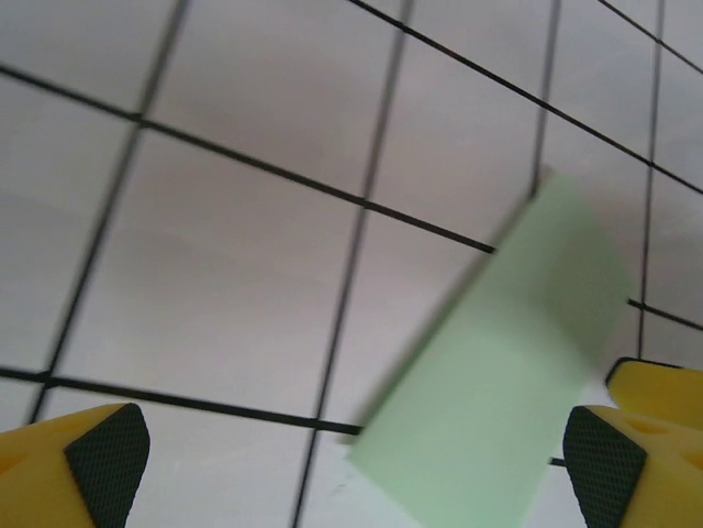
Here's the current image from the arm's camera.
does the point at (250,475) exceed 30 centimetres in distance from the camera
Reply YES or NO.
NO
Check which of the point at (432,337) and the point at (145,407) is farther from the camera.
point at (432,337)
Does the gap between the lens and the point at (493,320) exceed 40 centimetres? Reply YES or NO.
NO
What is the depth value of the point at (144,69)? (in centimetres) Leave out the unit.
17.2
Give an estimate of the distance between the point at (144,69) and the point at (432,337). (in centimetres) Leave out the unit.
16.9
Could you work out the distance between the point at (89,226) and the point at (493,320)? (in centimetres) Leave out the unit.
18.7
What's the distance from my viewpoint to the point at (281,37)? (in centimetres) Leave out the unit.
19.7
